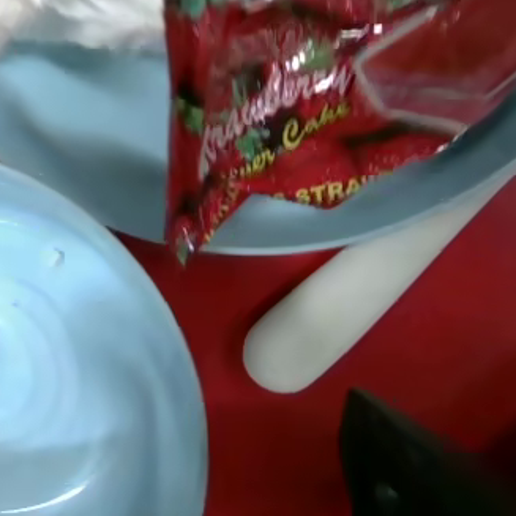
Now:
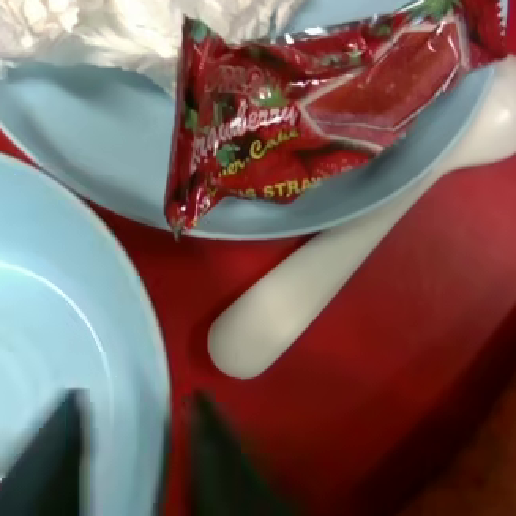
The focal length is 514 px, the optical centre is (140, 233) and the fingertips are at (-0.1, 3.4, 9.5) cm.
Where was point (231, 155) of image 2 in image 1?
[257, 144]
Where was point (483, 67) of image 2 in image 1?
out of view
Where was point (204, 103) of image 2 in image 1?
[212, 88]
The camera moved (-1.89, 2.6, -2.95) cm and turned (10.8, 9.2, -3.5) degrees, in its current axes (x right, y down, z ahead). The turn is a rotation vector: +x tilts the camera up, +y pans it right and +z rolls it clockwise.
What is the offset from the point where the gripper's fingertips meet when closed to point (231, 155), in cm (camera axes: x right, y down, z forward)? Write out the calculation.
In image 1: (257, 144)
Lens distortion: small
With the camera's turn undone = (257, 144) rotated by (-10.8, -9.2, 3.5) degrees = (173, 247)
Disparity in y = 247 - 155 = 92 px
Pixels from centre = 247 - 233 = 14 px
Depth = (focal length · move down - pixels from centre · move ahead) / disparity = (514 · 2.6 - 14 · (-2.95)) / 92 = (1336.4 - (-41.3)) / 92 = 1377.7 / 92 = 15.0 cm
Right of the camera = (x - centre x) · depth / focal length = (231 - 140) · 15.0 / 514 = 2.7 cm
Down from the camera = (y - centre y) · depth / focal length = (155 - 233) · 15.0 / 514 = -2.3 cm
Offset = (right, down, depth) - fingertips = (2.7, -2.3, 15.0) - (-0.1, 3.4, 9.5) = (2.8, -5.7, 5.5) cm
Is that point where the fingertips would close? no
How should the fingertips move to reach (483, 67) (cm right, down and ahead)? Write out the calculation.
In image 1: out of view, so can't triangulate
Estimated depth ≈ 16.4 cm
Right of the camera ≈ 11.1 cm
Down from the camera ≈ -5.4 cm
Offset = (right, down, depth) - fingertips = (11.1, -5.4, 16.4) - (-0.1, 3.4, 9.5) = (11.2, -8.8, 6.9) cm
Is that point where the fingertips would close? no
